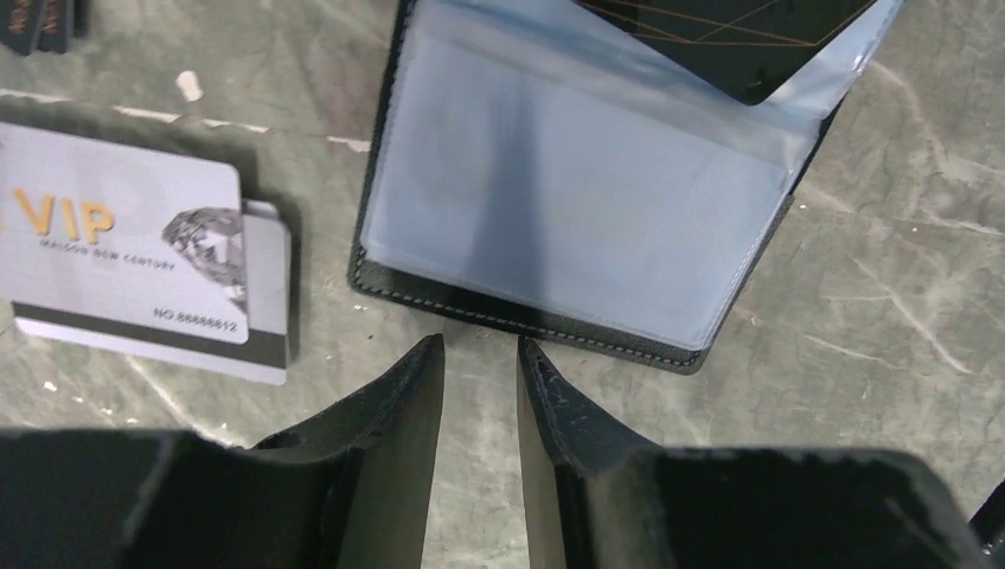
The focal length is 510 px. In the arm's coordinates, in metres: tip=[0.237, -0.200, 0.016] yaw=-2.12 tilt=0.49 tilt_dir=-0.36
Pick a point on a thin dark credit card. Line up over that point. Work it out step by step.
Thin dark credit card: pixel (61, 32)
Spot straight below the gripper: (483, 335)
Offset right in the picture ≈ -0.100 m
Offset up in the picture ≈ 0.083 m
Picture right, in the arm's axes = (cos(yaw), sin(yaw)) = (cos(-2.12), sin(-2.12)) = (-0.522, -0.853)
Picture up, in the arm's axes = (-sin(yaw), cos(yaw)) = (0.853, -0.522)
Move = offset right · picture right + offset up · picture up = -0.100 · (-0.522, -0.853) + 0.083 · (0.853, -0.522) = (0.123, 0.042) m
Target = tip + move = (0.237, -0.200) + (0.123, 0.042) = (0.360, -0.158) m
Length of the move = √(0.123² + 0.042²) = 0.130 m
Already lined up (within 0.02 m)? 0.130 ≥ 0.02, so no
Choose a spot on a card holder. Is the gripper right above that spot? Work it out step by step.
Card holder: pixel (581, 183)
Spot straight below the gripper: (483, 335)
Offset right in the picture ≈ 0.025 m
Offset up in the picture ≈ 0.051 m
Picture right, in the arm's axes = (cos(yaw), sin(yaw)) = (cos(-2.12), sin(-2.12)) = (-0.522, -0.853)
Picture up, in the arm's axes = (-sin(yaw), cos(yaw)) = (0.853, -0.522)
Move = offset right · picture right + offset up · picture up = 0.025 · (-0.522, -0.853) + 0.051 · (0.853, -0.522) = (0.030, -0.048) m
Target = tip + move = (0.237, -0.200) + (0.030, -0.048) = (0.267, -0.248) m
Length of the move = √(0.030² + (-0.048)²) = 0.057 m
Lined up (within 0.02 m)? 0.057 ≥ 0.02, so no
